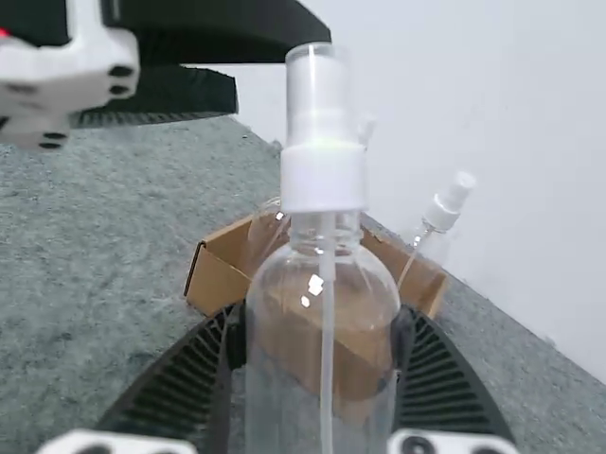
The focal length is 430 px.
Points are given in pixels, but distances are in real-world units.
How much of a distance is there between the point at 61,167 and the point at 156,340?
0.659 feet

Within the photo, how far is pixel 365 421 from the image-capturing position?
0.401 ft

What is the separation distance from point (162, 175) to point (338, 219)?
338 millimetres

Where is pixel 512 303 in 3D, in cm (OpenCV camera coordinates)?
(20.5, 7.7, 44.0)

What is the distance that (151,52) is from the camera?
0.100 m

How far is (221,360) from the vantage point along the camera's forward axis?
107mm

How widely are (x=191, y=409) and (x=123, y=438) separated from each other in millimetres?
16

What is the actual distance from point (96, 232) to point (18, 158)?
0.109 m

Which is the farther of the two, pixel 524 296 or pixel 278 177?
pixel 278 177

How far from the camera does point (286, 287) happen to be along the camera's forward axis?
0.402 feet

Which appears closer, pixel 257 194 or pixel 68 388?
pixel 68 388

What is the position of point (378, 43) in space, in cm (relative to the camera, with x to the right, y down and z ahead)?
(7.3, -20.5, 47.8)

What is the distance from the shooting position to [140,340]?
25.2 cm

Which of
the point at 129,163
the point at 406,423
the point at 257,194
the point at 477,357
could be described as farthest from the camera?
the point at 257,194

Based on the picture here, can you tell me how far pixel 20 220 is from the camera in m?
0.293

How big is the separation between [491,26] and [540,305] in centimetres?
27.6

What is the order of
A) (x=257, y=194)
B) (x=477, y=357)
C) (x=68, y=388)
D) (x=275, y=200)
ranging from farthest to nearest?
(x=257, y=194), (x=477, y=357), (x=275, y=200), (x=68, y=388)

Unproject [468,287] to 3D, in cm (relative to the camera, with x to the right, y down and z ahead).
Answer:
(16.7, 6.4, 45.9)

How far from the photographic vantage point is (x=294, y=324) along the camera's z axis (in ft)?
0.395

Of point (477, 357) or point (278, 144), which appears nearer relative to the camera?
point (477, 357)

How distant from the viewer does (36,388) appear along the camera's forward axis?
207 millimetres

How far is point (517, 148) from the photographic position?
1.356ft

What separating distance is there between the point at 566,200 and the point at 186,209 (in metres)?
0.349
